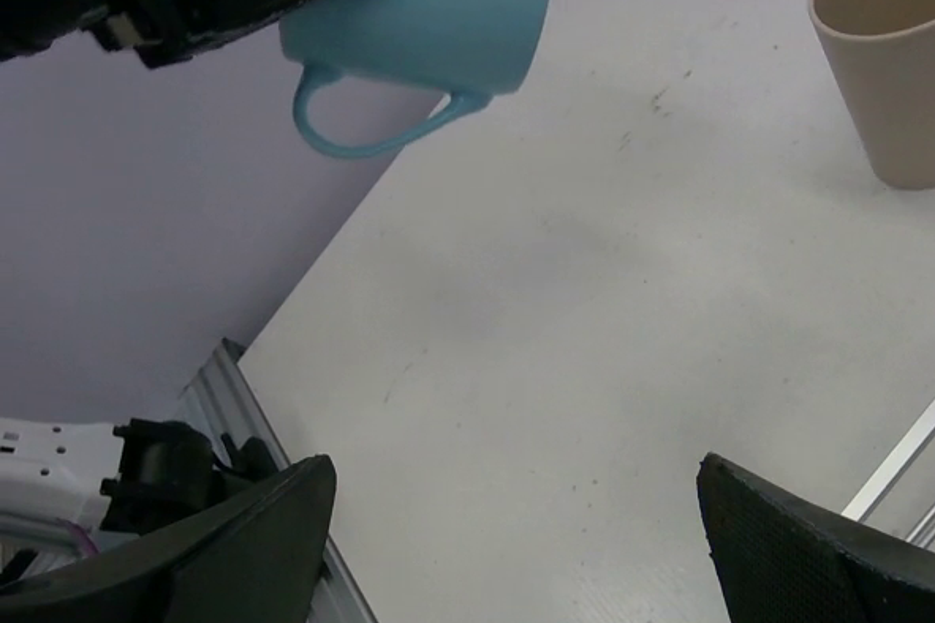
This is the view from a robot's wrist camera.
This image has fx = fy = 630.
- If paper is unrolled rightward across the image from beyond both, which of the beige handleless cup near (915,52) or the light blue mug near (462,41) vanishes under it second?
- The beige handleless cup
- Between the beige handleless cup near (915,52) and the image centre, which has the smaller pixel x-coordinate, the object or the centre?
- The centre
